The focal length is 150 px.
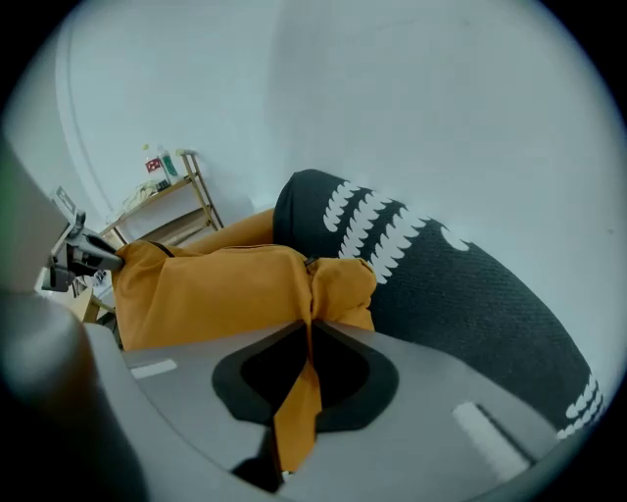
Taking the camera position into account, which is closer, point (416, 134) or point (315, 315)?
point (315, 315)

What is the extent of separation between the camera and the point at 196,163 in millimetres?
642

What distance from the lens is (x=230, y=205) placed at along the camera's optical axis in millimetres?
916

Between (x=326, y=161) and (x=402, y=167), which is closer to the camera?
(x=402, y=167)

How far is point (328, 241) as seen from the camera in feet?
1.03

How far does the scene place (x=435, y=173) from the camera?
156 millimetres

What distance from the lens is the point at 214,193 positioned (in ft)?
2.69

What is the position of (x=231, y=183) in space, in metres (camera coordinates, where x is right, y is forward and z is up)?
(-0.518, 0.838, 0.417)

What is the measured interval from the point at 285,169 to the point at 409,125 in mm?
452

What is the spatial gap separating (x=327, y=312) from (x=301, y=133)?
44.3 centimetres

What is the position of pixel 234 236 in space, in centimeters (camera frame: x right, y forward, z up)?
(-22.6, 40.0, 3.5)

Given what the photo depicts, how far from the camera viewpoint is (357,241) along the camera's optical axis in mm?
256

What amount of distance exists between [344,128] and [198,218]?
83.0cm

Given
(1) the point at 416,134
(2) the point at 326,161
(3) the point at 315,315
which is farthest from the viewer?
(2) the point at 326,161

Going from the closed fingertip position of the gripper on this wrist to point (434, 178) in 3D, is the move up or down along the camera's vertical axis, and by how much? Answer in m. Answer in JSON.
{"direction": "up", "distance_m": 0.151}

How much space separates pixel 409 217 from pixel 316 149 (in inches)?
11.18

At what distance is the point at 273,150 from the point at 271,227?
0.34 metres

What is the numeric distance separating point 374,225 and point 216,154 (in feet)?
3.17

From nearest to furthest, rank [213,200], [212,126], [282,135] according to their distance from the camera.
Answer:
[282,135] < [212,126] < [213,200]

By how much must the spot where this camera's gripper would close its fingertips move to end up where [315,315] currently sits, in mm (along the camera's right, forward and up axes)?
(10, 1, 2)

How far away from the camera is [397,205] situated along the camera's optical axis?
209 millimetres

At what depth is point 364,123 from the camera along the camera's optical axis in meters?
0.20

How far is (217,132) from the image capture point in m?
0.63

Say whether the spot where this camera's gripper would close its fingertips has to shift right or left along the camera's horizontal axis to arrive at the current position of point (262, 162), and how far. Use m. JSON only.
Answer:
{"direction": "left", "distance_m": 0.245}

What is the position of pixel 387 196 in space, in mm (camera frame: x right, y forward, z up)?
(134, 241, 94)

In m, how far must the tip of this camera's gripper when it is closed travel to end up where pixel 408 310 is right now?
0.19

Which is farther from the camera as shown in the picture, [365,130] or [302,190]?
[302,190]
